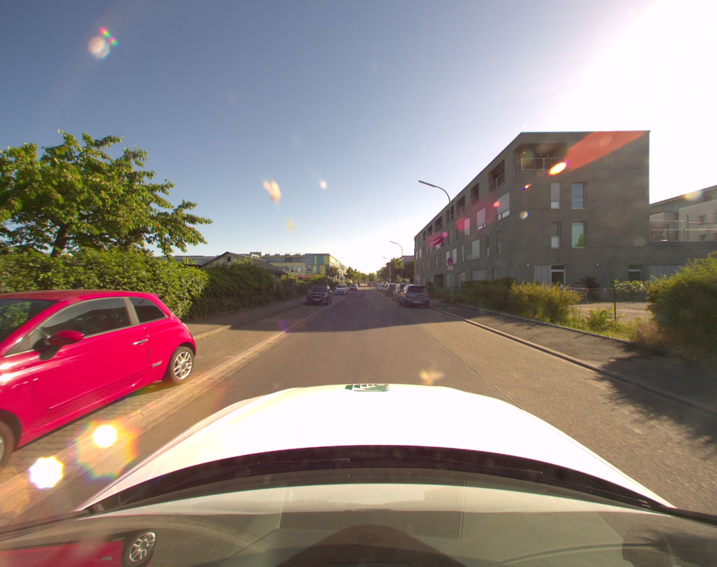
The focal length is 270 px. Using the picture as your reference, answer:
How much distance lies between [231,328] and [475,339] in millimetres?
7640

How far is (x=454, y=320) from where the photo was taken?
462 inches

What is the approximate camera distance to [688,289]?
5325 millimetres

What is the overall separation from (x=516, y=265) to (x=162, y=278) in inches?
1077

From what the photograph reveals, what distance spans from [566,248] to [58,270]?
31.5 m

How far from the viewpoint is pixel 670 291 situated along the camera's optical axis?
5538 mm

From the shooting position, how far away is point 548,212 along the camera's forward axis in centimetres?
2462

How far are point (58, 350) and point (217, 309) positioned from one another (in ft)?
32.3

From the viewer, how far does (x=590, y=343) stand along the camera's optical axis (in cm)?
668

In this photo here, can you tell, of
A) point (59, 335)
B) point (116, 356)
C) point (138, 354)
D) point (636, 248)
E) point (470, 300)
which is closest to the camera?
point (59, 335)

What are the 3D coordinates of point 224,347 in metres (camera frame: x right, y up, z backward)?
(-3.36, -1.55, -6.48)

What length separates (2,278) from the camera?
4803 mm

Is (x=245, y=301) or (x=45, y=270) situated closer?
(x=45, y=270)

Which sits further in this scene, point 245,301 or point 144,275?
point 245,301

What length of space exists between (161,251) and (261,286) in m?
7.36

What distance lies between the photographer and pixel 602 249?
24488mm

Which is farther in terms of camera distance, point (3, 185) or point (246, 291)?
point (246, 291)

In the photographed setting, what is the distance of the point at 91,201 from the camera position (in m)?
6.85

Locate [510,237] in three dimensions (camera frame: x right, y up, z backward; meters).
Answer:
(14.71, 4.37, -26.87)

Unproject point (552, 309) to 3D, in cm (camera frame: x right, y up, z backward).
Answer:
(756, -109, -1072)

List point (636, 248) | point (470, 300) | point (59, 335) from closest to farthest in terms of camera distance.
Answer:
1. point (59, 335)
2. point (470, 300)
3. point (636, 248)

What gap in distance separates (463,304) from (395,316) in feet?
23.7

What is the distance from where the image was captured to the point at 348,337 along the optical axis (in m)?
7.63
